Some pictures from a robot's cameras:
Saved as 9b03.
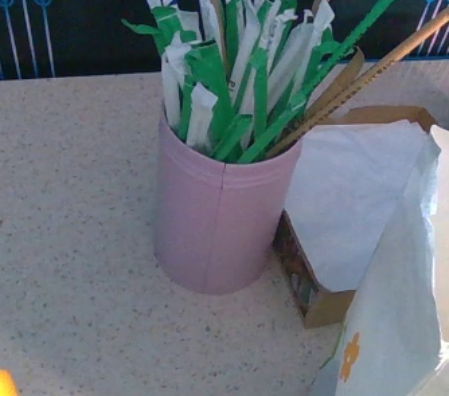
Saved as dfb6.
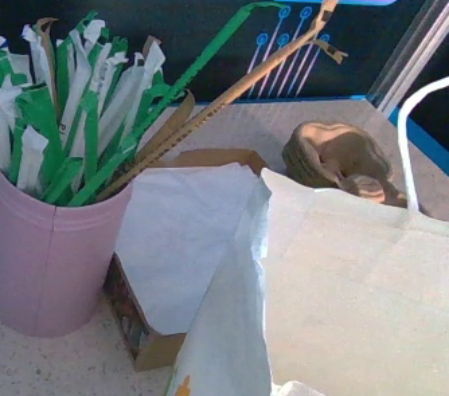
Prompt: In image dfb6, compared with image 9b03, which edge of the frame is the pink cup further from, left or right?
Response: right

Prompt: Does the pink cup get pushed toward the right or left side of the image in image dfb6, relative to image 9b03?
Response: left

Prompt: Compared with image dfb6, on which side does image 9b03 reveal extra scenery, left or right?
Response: left

